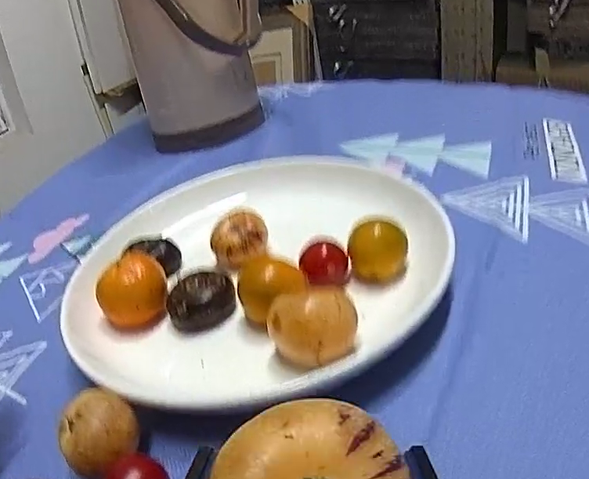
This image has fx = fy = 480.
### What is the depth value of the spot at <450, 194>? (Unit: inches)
15.6 in

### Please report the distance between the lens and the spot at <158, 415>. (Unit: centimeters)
24.2 cm

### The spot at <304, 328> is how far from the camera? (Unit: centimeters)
22.4 cm

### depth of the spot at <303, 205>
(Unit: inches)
15.3 in

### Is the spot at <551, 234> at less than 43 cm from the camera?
yes

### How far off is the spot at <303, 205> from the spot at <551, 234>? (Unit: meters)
0.195 m

